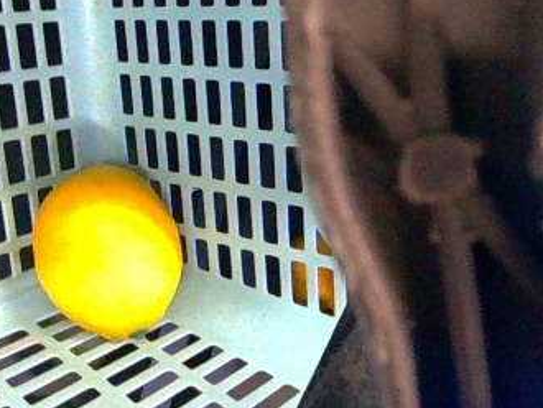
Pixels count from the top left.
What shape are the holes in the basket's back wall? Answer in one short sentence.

The holes are roughly rectangular.

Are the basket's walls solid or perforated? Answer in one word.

Perforated

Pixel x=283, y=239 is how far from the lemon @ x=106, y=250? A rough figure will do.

Approximately 8 cm.

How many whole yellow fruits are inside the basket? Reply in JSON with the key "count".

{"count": 1}

